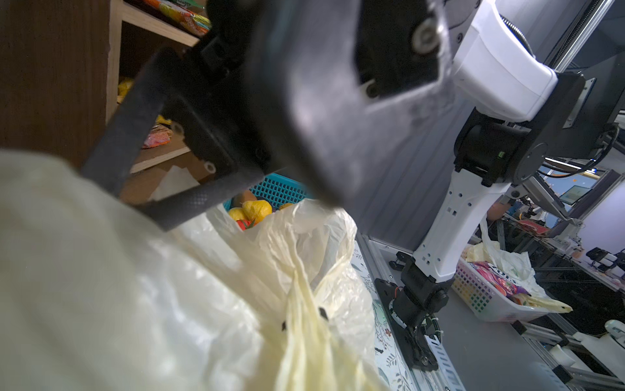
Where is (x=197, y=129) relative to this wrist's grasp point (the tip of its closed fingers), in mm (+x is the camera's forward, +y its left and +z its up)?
(4, 51, 79)

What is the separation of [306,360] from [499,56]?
0.948ft

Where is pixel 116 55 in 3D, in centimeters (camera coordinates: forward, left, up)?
(19.5, 17.6, 11.7)

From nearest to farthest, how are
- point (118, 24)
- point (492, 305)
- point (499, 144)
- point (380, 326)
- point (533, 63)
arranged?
point (118, 24) < point (533, 63) < point (499, 144) < point (380, 326) < point (492, 305)

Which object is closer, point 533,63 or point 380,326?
point 533,63

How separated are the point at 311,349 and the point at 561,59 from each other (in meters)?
0.937

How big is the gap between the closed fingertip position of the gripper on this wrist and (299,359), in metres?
0.027

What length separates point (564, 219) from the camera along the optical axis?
23.65 inches

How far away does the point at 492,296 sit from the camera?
0.591 m

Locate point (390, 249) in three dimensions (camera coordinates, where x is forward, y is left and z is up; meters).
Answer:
(0.769, -0.274, -0.177)

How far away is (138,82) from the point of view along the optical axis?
79mm

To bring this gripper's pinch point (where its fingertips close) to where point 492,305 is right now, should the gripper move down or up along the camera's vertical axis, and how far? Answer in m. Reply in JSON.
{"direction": "down", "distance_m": 0.229}

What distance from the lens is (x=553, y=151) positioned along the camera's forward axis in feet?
1.052

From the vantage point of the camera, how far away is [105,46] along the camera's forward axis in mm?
187

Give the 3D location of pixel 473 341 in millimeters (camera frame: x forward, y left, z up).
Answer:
(538, -396, -336)

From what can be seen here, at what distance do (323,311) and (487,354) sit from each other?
2.163 ft

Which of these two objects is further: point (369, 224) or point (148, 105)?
point (369, 224)

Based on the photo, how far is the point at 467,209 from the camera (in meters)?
0.351

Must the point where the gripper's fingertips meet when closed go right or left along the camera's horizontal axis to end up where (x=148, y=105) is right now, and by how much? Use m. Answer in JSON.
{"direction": "left", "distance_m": 0.059}

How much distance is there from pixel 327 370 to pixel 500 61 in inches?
11.38

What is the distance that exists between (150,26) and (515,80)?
0.382m

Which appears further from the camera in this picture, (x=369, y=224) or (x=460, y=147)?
(x=369, y=224)

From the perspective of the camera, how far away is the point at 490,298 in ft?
1.952

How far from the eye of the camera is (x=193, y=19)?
0.328 metres

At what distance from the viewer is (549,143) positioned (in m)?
0.290

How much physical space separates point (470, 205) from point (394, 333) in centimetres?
28.6

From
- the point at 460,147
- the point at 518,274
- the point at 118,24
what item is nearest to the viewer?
the point at 118,24
